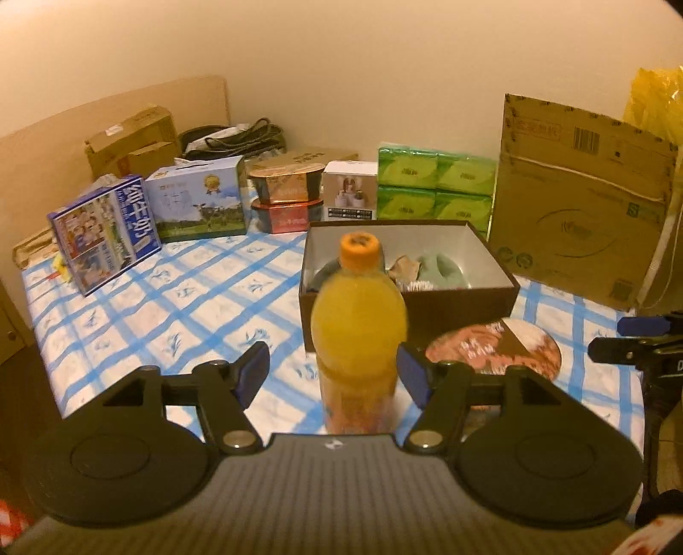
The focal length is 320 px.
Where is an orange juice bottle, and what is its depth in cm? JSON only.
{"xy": [359, 319], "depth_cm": 25.2}
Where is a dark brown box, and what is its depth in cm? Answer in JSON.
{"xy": [435, 313], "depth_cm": 44.5}
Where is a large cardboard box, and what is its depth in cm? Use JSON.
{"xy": [107, 149], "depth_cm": 102.1}
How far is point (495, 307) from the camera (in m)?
0.443
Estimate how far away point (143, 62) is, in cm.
116.1
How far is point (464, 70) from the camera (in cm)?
91.2
